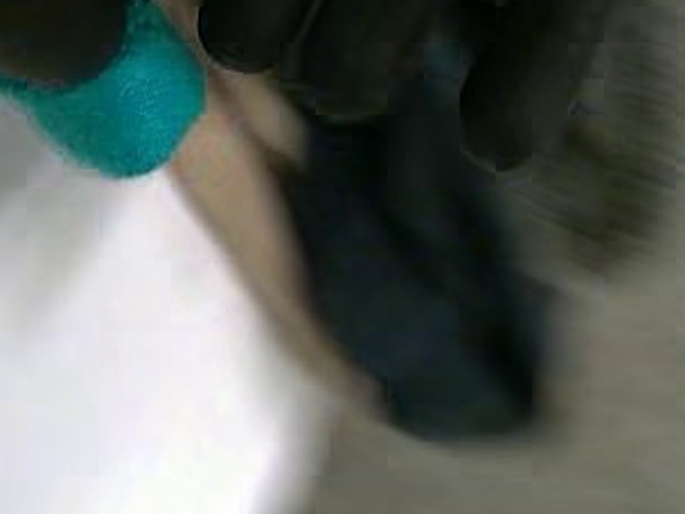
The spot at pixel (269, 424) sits 28.2 cm from the camera.
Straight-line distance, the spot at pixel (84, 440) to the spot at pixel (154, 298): 4.5 cm.
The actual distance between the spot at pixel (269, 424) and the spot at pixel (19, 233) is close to 11.0 cm.
